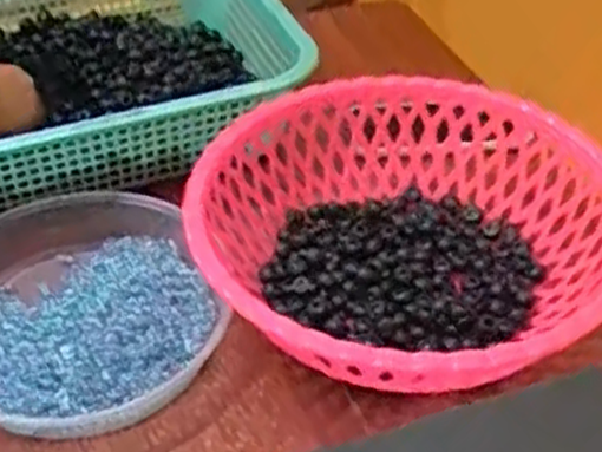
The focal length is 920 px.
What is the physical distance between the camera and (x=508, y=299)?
2.235 feet

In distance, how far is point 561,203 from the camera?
707 mm

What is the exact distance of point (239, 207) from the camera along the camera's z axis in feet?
2.34

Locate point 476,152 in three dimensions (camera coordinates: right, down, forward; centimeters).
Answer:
(14.4, -6.0, 76.1)

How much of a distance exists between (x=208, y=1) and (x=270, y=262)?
1.225 feet

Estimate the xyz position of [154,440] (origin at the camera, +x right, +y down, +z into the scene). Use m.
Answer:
(-0.102, 0.149, 0.636)

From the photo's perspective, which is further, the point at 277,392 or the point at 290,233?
the point at 290,233

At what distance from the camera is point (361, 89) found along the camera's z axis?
0.76 meters

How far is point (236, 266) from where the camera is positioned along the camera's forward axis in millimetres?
667

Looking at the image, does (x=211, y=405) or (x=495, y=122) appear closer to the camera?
(x=211, y=405)

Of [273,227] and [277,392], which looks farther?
[273,227]

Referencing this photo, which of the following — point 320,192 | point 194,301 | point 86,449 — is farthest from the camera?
point 320,192

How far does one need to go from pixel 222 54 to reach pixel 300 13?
0.908 ft

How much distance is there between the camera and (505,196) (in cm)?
74.5

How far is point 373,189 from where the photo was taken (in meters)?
0.78

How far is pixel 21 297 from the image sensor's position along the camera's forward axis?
2.341ft

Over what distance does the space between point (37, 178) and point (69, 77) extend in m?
0.17

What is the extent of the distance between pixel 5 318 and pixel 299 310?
0.23 metres

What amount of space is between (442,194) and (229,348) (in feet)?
0.77

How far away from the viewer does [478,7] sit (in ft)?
3.14

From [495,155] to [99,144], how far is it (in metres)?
0.32

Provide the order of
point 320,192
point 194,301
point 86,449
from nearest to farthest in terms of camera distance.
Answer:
1. point 86,449
2. point 194,301
3. point 320,192

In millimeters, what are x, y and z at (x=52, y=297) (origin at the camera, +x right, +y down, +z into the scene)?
(-192, 56, 707)
